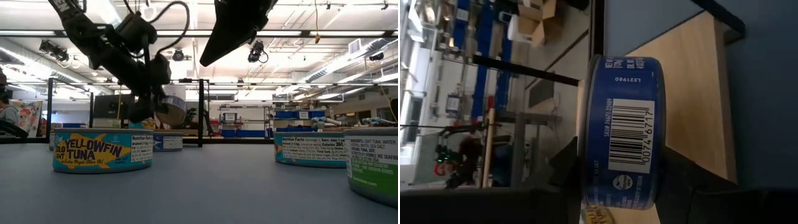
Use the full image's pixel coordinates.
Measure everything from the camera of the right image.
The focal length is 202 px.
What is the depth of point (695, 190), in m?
0.060
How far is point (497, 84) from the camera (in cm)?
430.0
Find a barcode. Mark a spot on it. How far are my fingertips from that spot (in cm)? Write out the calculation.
Where the fingertips would meet: at (618, 149), depth ≈ 11.0 cm
Barcode: at (631, 133), depth ≈ 7.6 cm
Forward = object depth - fingertip depth = 7.6 - 11.0 = -3.4 cm
Right of the fingertips ≈ 0.2 cm
Down from the fingertips ≈ -1.2 cm
Distance = √(forward² + right² + down²) = √((-3.4)² + 0.2² + (-1.2)²) = 3.6 cm
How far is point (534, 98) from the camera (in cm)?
351.7
